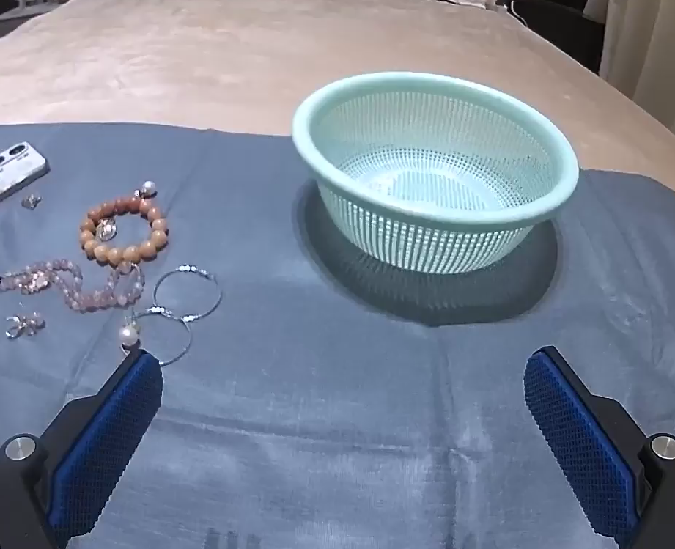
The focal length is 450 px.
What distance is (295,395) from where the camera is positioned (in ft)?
0.753

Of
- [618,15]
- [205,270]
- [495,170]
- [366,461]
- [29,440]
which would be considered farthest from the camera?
[618,15]

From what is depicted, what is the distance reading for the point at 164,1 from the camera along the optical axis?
37.42 inches

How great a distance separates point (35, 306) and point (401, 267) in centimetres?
24.2

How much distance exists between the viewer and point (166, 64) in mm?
560

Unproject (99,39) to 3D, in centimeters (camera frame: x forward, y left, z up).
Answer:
(68.2, 45.6, 43.3)

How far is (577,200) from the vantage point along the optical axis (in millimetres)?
380

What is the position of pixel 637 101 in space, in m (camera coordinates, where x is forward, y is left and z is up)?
(1.226, -1.047, 0.569)

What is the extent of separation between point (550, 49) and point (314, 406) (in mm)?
1049

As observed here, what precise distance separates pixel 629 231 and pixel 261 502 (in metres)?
0.374

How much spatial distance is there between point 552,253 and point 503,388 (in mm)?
139

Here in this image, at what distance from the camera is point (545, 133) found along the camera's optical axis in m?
0.310

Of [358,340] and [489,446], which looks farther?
[358,340]

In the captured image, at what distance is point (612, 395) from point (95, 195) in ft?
1.334

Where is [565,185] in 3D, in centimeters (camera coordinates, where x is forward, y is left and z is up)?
(25.7, -14.5, 5.3)

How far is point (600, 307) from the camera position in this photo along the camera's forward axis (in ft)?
0.946

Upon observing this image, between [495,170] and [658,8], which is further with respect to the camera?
[658,8]

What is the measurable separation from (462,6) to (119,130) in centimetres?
115.4

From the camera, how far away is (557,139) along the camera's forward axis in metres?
0.298

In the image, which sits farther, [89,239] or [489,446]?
[89,239]

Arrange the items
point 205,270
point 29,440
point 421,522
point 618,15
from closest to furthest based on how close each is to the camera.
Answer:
point 29,440 → point 421,522 → point 205,270 → point 618,15

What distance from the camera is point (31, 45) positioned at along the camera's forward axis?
2.241ft

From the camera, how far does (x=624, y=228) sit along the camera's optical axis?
1.170ft
